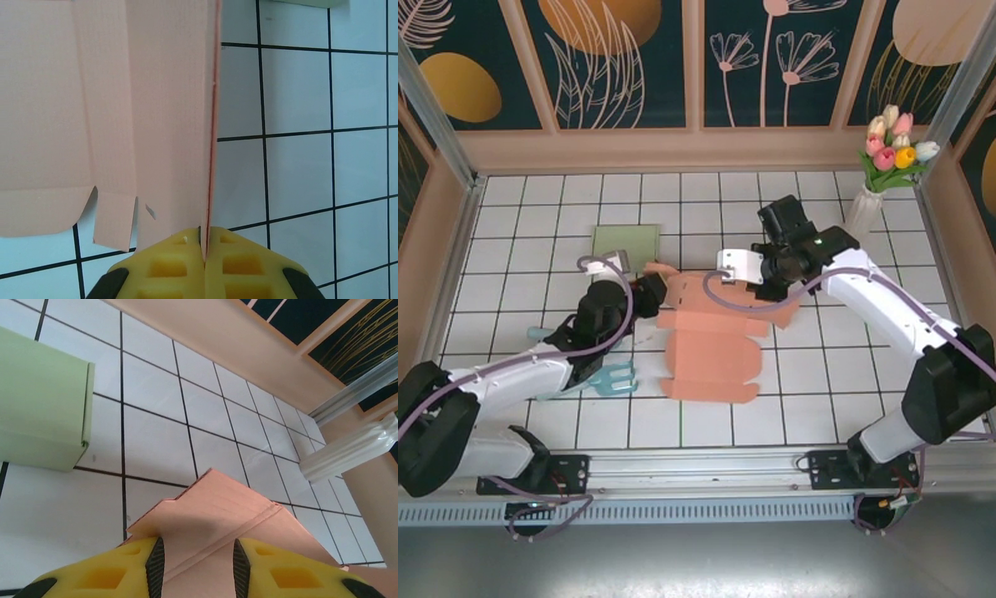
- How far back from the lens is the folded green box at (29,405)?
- Roughly 19.7 cm from the viewpoint.
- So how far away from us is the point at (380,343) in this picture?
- Roughly 63.8 cm from the viewpoint.
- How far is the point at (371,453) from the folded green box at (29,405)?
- Close to 50.2 cm.
